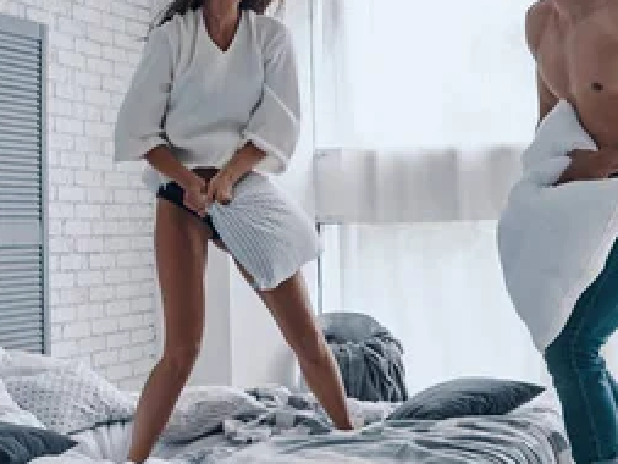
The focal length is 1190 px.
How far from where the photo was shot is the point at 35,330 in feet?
14.9

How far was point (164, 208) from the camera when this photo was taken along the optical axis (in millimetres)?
3142

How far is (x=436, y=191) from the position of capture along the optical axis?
19.8 feet

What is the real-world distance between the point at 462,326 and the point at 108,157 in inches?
80.0

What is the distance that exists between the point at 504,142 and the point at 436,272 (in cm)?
74

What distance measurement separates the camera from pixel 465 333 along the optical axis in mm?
6019

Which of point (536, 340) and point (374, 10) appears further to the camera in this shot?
point (374, 10)

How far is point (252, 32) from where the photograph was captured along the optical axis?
319 cm

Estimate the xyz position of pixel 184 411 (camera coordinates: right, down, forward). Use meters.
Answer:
(-0.37, 0.53, 3.52)

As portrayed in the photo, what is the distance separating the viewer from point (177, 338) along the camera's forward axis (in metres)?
3.08

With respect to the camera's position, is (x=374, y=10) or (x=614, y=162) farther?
(x=374, y=10)

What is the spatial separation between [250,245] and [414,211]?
3.06 m

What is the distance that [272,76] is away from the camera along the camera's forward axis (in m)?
3.18

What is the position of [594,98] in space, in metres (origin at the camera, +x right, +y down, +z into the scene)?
(0.67, -0.31, 2.81)

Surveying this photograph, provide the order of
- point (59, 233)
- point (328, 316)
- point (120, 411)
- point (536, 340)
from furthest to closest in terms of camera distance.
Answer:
point (328, 316), point (59, 233), point (120, 411), point (536, 340)

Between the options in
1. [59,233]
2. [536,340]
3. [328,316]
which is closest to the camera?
[536,340]

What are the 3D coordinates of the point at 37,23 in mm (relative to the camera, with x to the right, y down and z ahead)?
(-1066, -820, 4616)

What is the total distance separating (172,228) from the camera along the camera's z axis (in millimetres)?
3126

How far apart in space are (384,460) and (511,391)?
738 mm

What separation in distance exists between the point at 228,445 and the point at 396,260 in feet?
9.63

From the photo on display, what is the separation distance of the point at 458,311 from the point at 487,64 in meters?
1.25

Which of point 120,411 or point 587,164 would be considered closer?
point 587,164

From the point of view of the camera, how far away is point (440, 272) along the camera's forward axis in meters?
6.07
